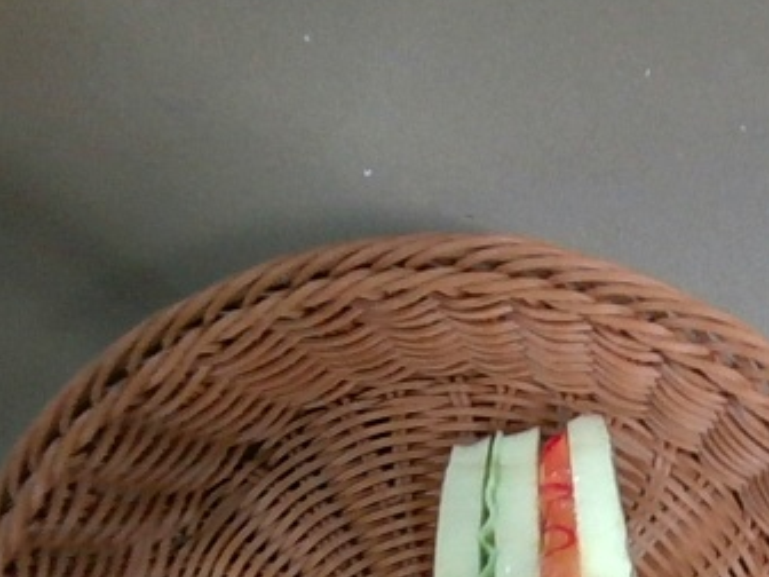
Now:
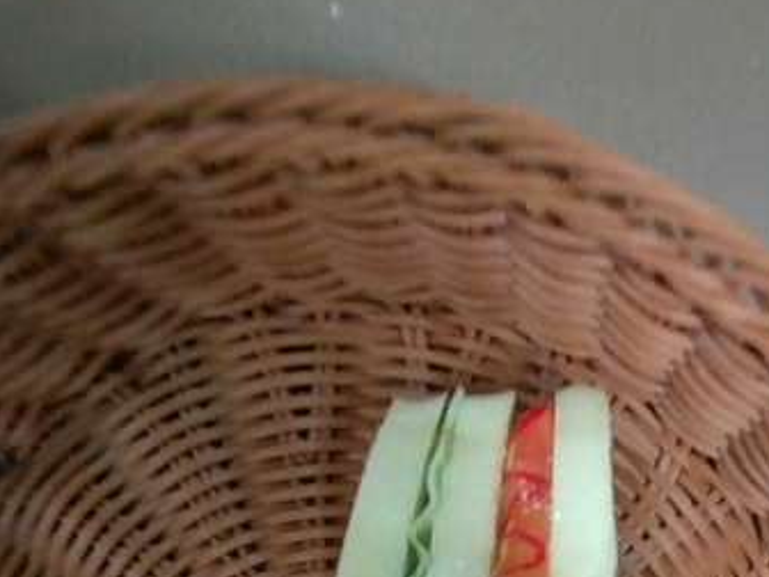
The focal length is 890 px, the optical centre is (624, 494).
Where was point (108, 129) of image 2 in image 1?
[241, 298]
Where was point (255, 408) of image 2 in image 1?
[353, 470]
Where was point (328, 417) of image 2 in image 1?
[407, 468]
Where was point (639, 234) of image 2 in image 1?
[605, 306]
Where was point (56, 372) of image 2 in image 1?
[210, 466]
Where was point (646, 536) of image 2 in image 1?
[653, 519]
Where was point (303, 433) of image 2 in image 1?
[390, 482]
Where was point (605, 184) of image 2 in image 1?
[576, 276]
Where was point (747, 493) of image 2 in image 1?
[724, 475]
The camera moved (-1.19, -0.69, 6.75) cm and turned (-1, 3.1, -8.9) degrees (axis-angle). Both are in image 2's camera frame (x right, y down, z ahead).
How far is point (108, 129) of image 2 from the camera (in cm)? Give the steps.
In image 1: (241, 298)
Lens distortion: small
With the camera's turn undone = (241, 298) rotated by (1, -3.1, 8.9) degrees = (218, 214)
Shift in x = 218 - 108 = 110 px
Pixels from centre = 218 - 624 = -406 px
Depth = (focal length × move right - pixels from centre × move ahead) / shift = (890 × (-1.19) - (-406) × 6.75) / 110 = (-1059.1 - (-2740.5)) / 110 = 1681.4 / 110 = 15.3 cm
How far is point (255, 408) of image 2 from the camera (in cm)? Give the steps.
In image 1: (353, 470)
Lens distortion: small
With the camera's turn undone = (353, 470) rotated by (1, -3.1, 8.9) degrees = (308, 408)
Shift in x = 308 - 255 = 53 px
Pixels from centre = 308 - 624 = -316 px
Depth = (focal length × move right - pixels from centre × move ahead) / shift = (890 × (-1.19) - (-316) × 6.75) / 53 = (-1059.1 - (-2133)) / 53 = 1073.9 / 53 = 20.3 cm
